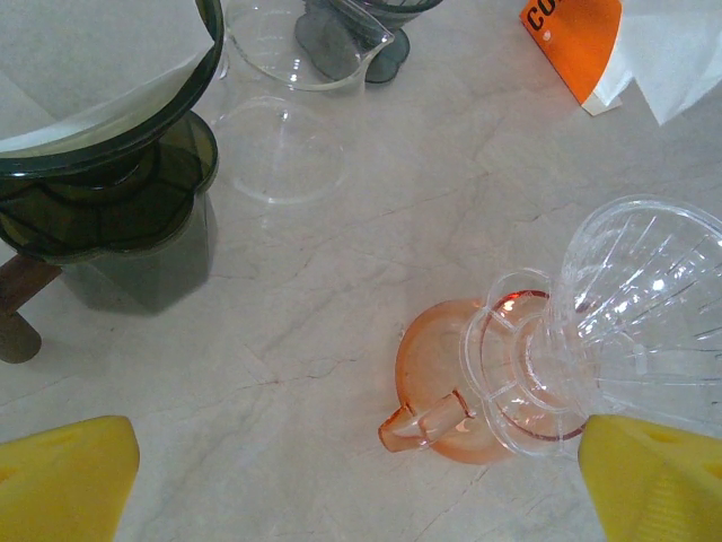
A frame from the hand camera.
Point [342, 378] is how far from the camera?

It's about 11.0 in away.

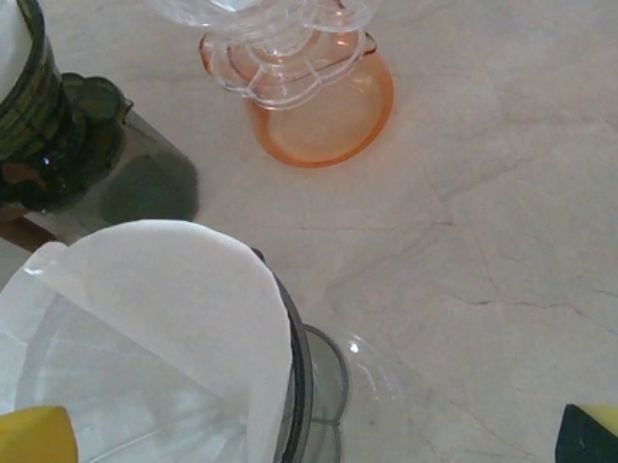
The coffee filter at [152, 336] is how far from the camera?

It's about 7.8 in away.

